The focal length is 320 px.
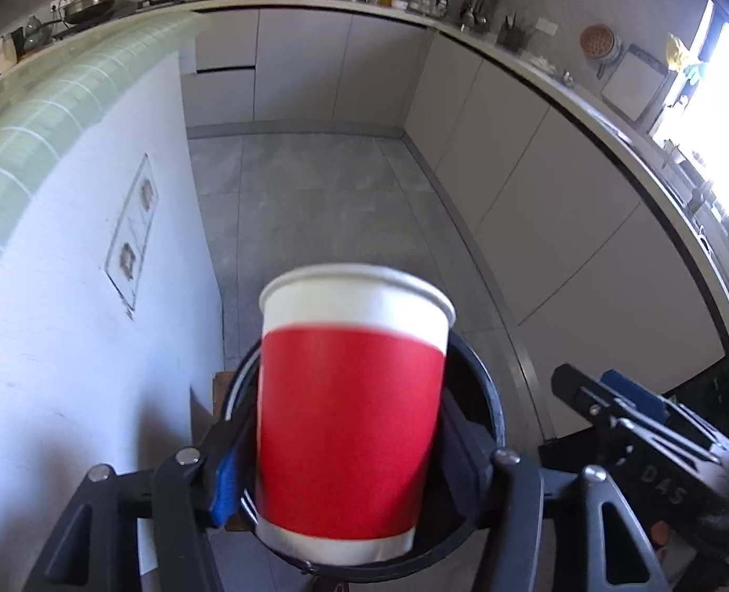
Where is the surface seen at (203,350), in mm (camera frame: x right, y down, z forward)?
(-356, 120, 642)

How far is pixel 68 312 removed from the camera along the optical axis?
0.158 meters

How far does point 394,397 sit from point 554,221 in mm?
1004

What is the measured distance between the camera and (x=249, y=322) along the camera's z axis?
958 mm

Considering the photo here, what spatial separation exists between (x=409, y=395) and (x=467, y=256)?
134.0 centimetres

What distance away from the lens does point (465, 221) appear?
132.1 cm

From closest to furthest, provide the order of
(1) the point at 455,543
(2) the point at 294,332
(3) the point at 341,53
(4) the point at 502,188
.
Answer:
(2) the point at 294,332 → (1) the point at 455,543 → (4) the point at 502,188 → (3) the point at 341,53

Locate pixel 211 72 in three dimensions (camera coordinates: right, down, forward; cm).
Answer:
(-70.7, -110.0, 114.6)

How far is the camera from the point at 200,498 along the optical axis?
59 millimetres

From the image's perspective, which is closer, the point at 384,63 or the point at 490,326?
the point at 490,326

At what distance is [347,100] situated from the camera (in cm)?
148.8

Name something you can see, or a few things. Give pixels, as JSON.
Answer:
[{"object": "black trash bin", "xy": [490, 390]}]

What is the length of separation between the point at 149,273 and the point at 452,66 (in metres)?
1.462

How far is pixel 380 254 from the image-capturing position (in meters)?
1.225

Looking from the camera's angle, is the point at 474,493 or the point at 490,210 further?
the point at 490,210

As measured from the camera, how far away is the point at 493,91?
3.178 feet

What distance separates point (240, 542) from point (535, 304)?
1155mm

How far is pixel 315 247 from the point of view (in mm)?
1179
